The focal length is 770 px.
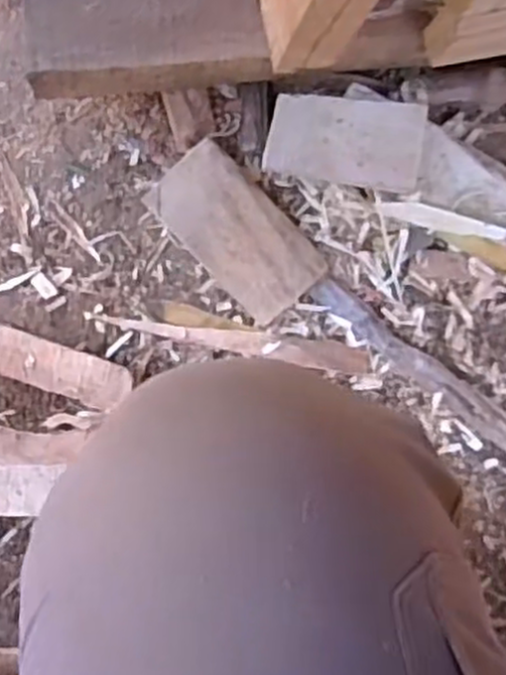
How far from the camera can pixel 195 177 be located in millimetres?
742

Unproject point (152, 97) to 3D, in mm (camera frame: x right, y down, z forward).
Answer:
(-104, -245, 765)

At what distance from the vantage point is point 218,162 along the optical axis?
0.742 metres

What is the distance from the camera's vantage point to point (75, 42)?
67.7 centimetres

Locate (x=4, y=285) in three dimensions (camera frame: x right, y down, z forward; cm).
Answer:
(-25.9, -5.5, 77.6)

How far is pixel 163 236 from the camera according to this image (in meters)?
0.770

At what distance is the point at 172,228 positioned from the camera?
74.8cm

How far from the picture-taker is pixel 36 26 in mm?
669

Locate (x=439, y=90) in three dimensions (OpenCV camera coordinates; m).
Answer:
(0.183, -0.249, 0.781)

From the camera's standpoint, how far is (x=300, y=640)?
287 mm

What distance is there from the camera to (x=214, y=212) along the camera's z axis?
741 mm

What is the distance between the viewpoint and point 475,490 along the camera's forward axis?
773 mm
